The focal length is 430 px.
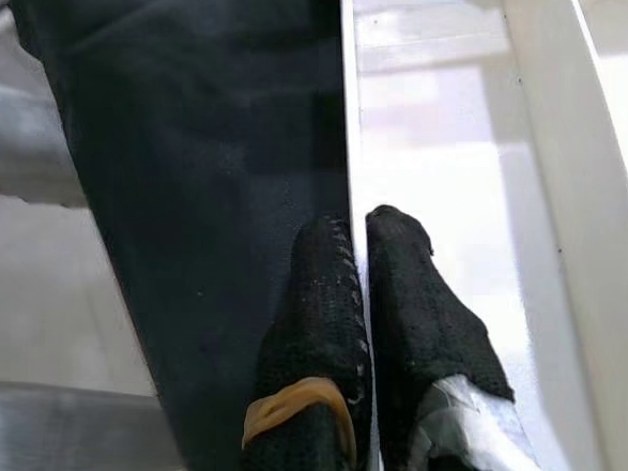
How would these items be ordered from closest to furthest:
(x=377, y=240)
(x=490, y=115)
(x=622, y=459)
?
(x=377, y=240) → (x=622, y=459) → (x=490, y=115)

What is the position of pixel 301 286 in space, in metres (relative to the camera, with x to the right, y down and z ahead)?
(-0.002, 0.008, 0.070)

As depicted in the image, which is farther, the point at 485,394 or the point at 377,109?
the point at 377,109

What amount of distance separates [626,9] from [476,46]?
7.3 centimetres

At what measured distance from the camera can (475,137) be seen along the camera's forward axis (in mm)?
172

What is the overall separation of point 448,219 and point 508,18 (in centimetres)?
10.6

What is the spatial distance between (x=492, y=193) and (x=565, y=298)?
0.145 feet

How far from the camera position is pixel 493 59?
0.615 ft

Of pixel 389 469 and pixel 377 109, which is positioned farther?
pixel 377 109

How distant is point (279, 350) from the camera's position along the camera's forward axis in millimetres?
62

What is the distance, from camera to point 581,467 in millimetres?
129

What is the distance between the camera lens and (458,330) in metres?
0.062

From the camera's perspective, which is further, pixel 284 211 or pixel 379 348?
pixel 284 211

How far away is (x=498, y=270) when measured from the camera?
0.151 meters

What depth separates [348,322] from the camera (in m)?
0.063

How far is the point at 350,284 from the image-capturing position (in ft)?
0.227

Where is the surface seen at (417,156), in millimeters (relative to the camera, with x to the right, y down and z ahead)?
(41, -31, 171)

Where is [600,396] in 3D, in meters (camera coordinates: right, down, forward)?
(0.087, 0.049, 0.133)

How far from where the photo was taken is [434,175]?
0.167m

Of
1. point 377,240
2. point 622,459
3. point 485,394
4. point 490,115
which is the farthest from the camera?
point 490,115

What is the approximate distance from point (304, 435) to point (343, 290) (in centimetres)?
2.2

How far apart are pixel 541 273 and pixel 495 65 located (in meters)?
0.095
